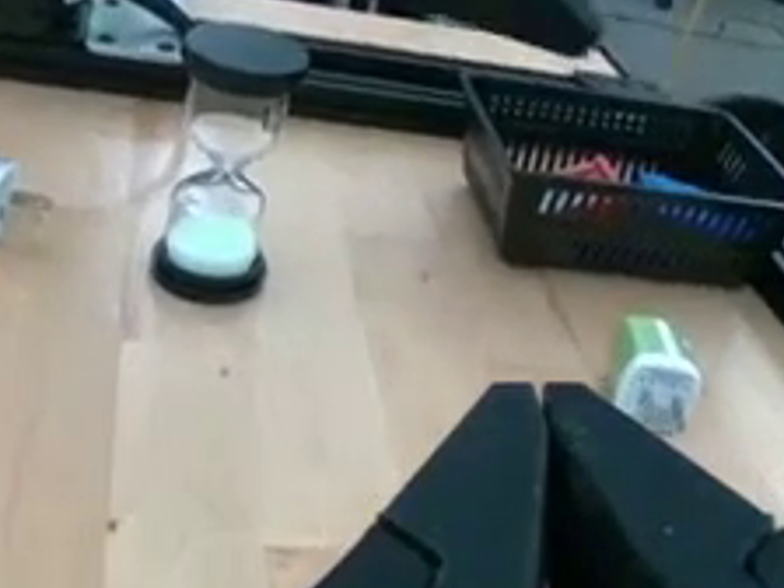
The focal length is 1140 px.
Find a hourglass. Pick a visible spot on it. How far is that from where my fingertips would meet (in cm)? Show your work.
Where the fingertips would meet: pixel (535, 425), depth ≈ 10.9 cm
Hourglass: pixel (246, 64), depth ≈ 40.4 cm
Ahead = object depth − fingertip depth = 40.4 − 10.9 = 29.5 cm
Right of the fingertips ≈ -7.4 cm
Down from the fingertips ≈ -7.8 cm
Distance = √(ahead² + right² + down²) = √(29.5² + (-7.4)² + (-7.8)²) = 31.4 cm
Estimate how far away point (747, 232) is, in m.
0.533
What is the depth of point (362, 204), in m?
0.538
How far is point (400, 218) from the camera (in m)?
0.536
